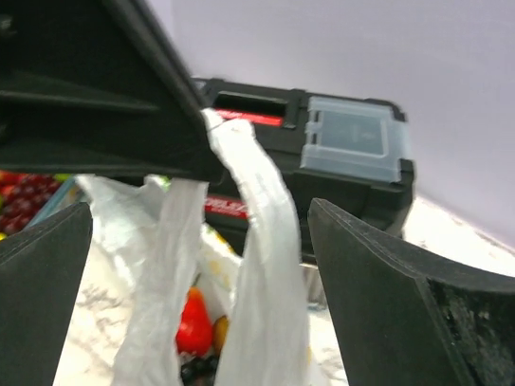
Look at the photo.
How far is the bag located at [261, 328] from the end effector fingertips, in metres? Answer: The bag located at [261, 328] is 0.049 m away.
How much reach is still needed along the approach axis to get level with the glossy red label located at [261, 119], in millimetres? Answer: That'd be 261 mm.
